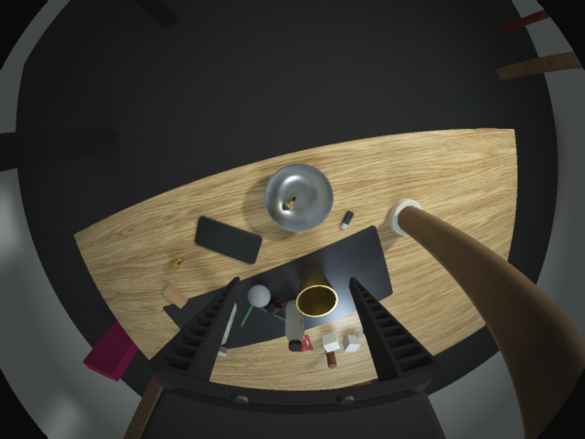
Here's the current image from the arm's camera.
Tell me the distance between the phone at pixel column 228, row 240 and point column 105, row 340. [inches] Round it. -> 102 inches
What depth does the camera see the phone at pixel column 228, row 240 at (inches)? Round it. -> 18 inches
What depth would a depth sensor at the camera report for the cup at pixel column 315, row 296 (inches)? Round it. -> 19 inches
